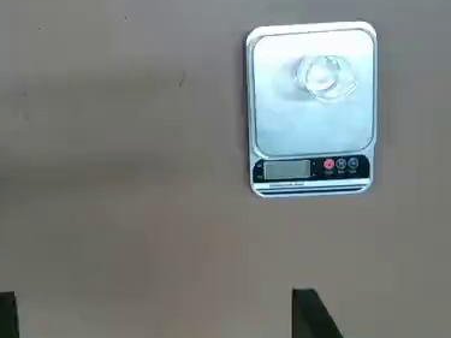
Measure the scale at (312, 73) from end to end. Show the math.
Real span: about 20.2 cm
Edges: (311, 24), (311, 194)
Span in pixels = 194 - 24 = 170 px
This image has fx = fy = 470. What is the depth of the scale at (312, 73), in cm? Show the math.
Depth = focal length * real span / span in pixels = 470 * 20.2 / 170 = 55.8 cm
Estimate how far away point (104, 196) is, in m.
0.593
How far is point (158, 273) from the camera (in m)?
0.611
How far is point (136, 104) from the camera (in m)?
0.568
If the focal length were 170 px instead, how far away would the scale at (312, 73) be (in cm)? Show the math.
Depth = focal length * real span / span in pixels = 170 * 20.2 / 170 = 20.2 cm
